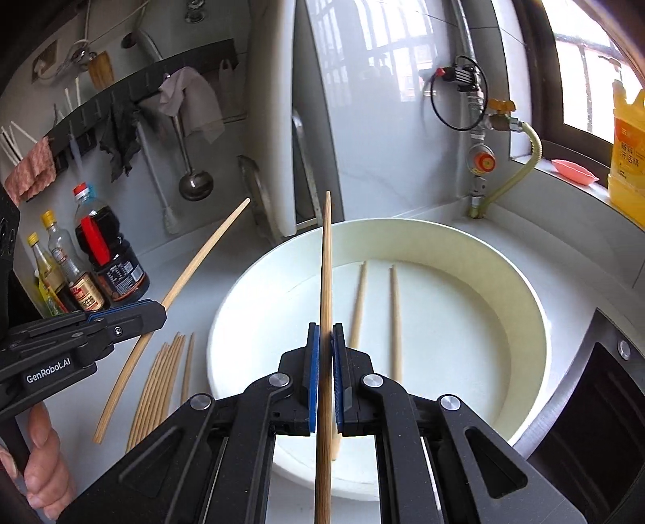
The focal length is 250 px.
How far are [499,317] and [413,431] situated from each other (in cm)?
22.6

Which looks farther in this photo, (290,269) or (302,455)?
(290,269)

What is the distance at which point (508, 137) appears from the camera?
0.302 meters

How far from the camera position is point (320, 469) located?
7.0cm

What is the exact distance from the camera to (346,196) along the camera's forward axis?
33.3 cm

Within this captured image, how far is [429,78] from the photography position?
27.4 cm

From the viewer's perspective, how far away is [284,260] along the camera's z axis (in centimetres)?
29.0

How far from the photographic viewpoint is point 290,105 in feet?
0.765

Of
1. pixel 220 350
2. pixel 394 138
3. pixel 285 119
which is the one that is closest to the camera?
pixel 220 350

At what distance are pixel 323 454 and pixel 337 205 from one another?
1.041ft

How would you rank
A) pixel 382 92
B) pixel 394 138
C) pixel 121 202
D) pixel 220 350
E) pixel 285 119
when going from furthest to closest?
1. pixel 121 202
2. pixel 394 138
3. pixel 382 92
4. pixel 285 119
5. pixel 220 350

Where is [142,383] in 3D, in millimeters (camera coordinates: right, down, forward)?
(-243, 145, 243)

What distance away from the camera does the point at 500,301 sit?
211mm

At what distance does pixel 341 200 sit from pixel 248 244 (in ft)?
0.758

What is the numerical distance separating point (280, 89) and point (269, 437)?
11.90 inches

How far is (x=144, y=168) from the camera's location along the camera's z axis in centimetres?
38.6

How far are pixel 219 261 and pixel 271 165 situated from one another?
24.3 centimetres

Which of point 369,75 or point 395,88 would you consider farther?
point 395,88

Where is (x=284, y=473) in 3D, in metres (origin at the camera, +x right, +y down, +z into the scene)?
(-0.021, 0.106, 0.100)

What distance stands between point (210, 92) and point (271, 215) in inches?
10.18

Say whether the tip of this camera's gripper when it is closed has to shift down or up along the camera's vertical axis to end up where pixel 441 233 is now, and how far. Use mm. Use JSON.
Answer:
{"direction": "up", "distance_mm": 86}

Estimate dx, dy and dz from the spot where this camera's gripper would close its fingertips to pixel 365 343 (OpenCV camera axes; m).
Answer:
(0.039, 0.029, 0.101)

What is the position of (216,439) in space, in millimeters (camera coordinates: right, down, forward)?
(-34, 53, 61)

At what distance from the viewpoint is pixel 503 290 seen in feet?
0.677

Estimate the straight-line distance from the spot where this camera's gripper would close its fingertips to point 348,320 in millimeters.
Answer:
129

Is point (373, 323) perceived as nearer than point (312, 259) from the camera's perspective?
Yes

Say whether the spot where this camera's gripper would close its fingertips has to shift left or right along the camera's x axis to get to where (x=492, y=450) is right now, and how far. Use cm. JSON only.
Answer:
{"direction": "right", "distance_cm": 4.7}
